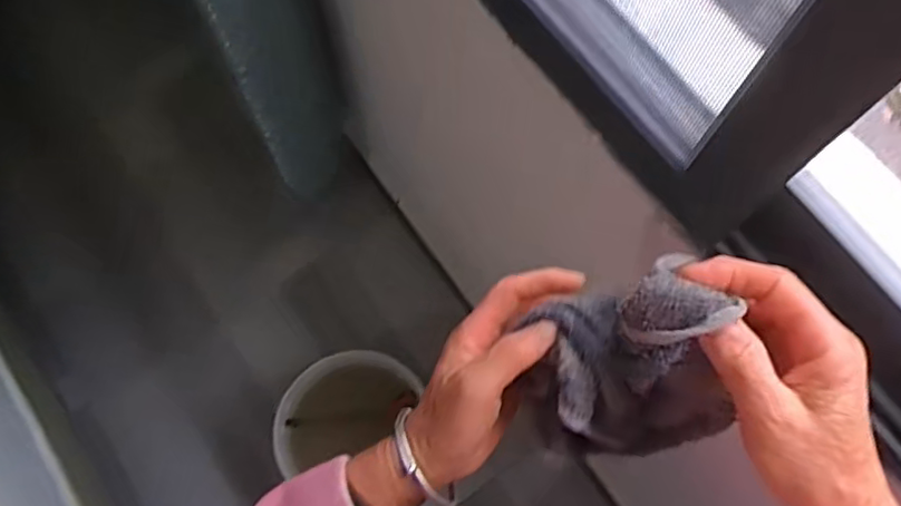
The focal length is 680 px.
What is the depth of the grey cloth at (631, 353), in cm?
36.3
